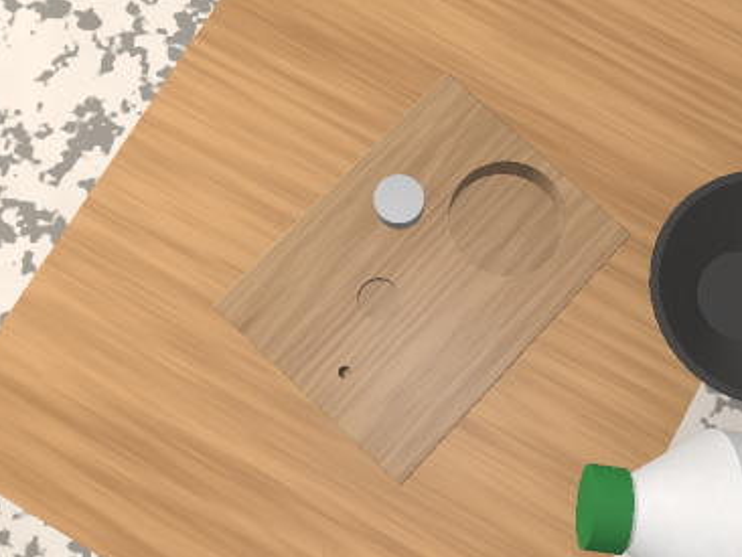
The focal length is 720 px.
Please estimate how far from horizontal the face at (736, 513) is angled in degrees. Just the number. 37
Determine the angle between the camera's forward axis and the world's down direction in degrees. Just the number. 12
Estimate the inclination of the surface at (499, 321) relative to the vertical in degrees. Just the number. 90
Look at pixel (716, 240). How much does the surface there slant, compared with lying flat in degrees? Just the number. 42
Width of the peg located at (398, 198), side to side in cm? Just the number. 2
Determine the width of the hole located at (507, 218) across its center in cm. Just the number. 5
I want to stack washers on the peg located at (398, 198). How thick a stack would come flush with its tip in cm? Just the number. 1
